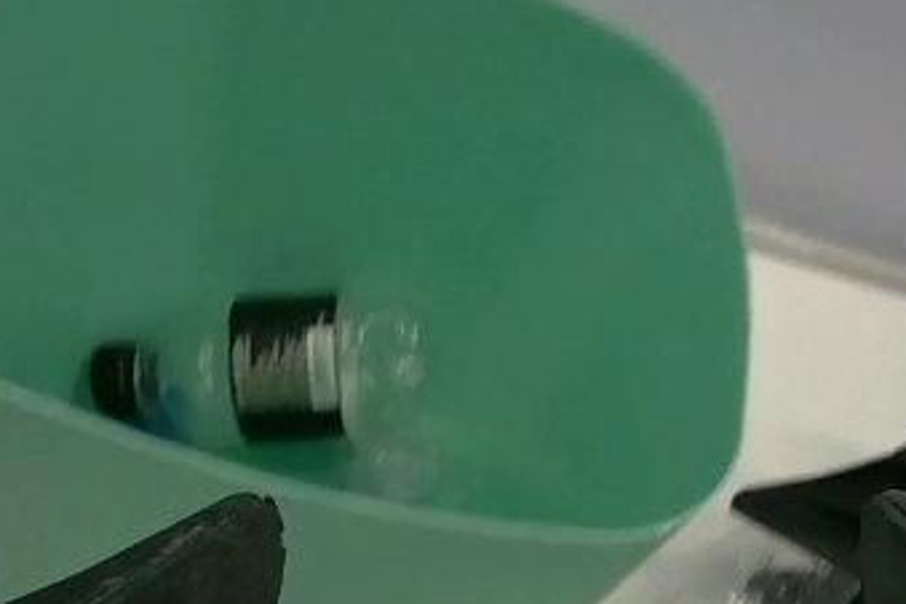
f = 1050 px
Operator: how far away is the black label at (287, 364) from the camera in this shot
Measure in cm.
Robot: 41cm
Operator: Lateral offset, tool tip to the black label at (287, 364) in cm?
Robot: left: 12cm
